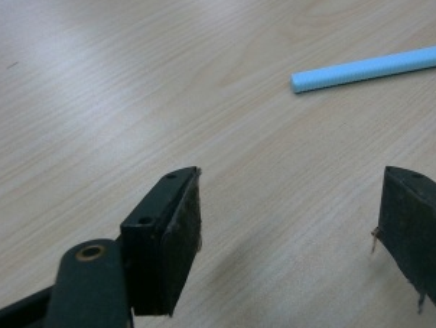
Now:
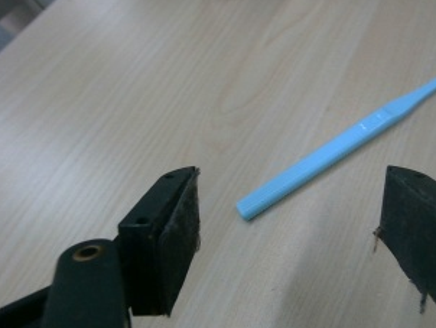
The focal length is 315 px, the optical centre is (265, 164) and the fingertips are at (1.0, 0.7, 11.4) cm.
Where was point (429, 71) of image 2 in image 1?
out of view
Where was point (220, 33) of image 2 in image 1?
out of view
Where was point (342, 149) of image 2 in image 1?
[419, 61]
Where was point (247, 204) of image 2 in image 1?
[304, 77]
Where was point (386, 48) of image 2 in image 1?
out of view
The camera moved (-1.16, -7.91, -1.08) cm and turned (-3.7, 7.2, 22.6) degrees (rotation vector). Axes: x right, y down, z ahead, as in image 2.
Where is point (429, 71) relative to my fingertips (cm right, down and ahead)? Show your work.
In image 1: out of view, so can't triangulate
Depth by eye ≈ 19.3 cm
Right of the camera = (x - centre x) · depth / focal length = (429 - 265) · 19.3 / 315 = 10.0 cm
Down from the camera = (y - centre y) · depth / focal length = (71 - 164) · 19.3 / 315 = -5.7 cm
Offset = (right, down, depth) - fingertips = (10.0, -5.7, 19.3) - (1.0, 0.7, 11.4) = (9.0, -6.4, 7.9) cm
Between the fingers? no
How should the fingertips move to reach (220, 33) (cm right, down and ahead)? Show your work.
In image 1: out of view, so can't triangulate
Depth by eye ≈ 26.7 cm
Right of the camera = (x - centre x) · depth / focal length = (220 - 265) · 26.7 / 315 = -3.8 cm
Down from the camera = (y - centre y) · depth / focal length = (33 - 164) · 26.7 / 315 = -11.1 cm
Offset = (right, down, depth) - fingertips = (-3.8, -11.1, 26.7) - (1.0, 0.7, 11.4) = (-4.8, -11.8, 15.3) cm
Between the fingers? no
